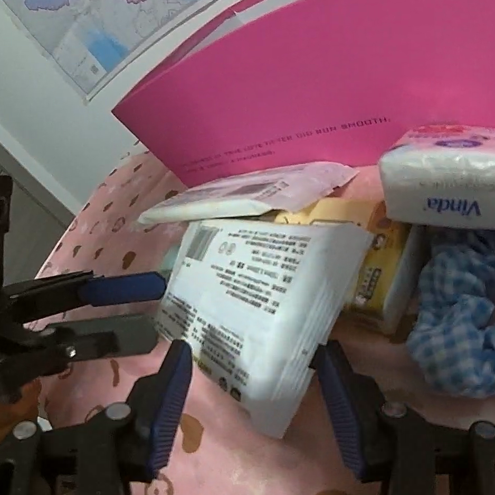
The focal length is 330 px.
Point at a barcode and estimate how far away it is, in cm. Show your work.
Pixel: (201, 244)
Endpoints: (192, 258), (210, 227)
Span in pixels = sqrt((210 - 192)**2 + (258 - 227)**2) = 36 px
Physical span ~ 2.0 cm
Distance from the camera = focal length * physical span / span in pixels = 330 * 2.0 / 36 = 18.3 cm
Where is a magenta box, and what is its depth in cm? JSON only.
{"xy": [371, 68], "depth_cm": 12.4}
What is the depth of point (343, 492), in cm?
8.8
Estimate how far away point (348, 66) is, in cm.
12.8
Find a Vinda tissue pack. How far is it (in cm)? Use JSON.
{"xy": [456, 179], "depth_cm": 8.3}
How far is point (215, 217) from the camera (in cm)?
17.2
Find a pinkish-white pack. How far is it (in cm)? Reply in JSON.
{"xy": [245, 195], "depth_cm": 15.8}
